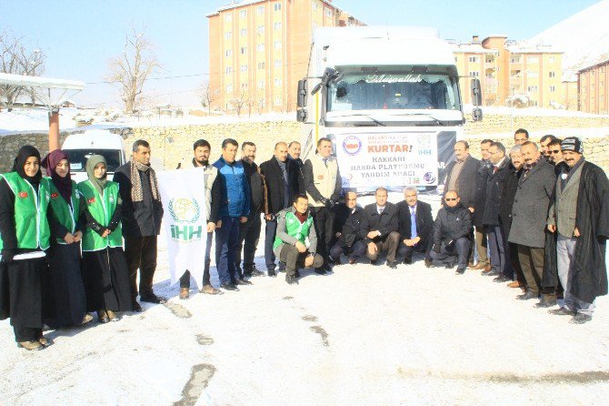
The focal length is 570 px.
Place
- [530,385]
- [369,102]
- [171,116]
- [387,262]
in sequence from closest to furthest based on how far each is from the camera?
[530,385]
[387,262]
[369,102]
[171,116]

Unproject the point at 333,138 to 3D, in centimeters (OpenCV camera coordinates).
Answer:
(48, -108, 960)

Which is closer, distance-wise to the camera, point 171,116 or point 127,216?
point 127,216

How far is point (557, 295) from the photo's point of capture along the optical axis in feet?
20.4

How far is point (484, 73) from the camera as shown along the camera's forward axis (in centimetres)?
6800

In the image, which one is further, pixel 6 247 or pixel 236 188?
pixel 236 188

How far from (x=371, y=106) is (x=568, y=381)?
6.59 m

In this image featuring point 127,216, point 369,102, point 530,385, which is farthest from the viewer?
point 369,102

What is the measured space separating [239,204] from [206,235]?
58cm

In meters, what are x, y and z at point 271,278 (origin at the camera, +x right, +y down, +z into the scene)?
(-0.45, 1.01, 7.65)

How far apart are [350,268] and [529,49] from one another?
265ft

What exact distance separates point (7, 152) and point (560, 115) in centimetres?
3762

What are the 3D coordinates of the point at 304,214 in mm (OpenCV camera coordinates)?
(-6, 153, 7652)

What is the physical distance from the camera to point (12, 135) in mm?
30297

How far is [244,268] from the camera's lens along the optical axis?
7.77 meters

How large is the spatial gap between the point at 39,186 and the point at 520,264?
5.07 meters

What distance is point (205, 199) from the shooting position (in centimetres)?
662

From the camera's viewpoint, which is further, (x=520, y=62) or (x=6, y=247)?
(x=520, y=62)

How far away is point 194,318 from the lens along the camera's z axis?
575 cm

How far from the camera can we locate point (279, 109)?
5800 centimetres

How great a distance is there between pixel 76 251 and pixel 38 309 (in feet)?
2.25

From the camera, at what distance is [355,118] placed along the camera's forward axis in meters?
9.65

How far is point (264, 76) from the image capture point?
198ft
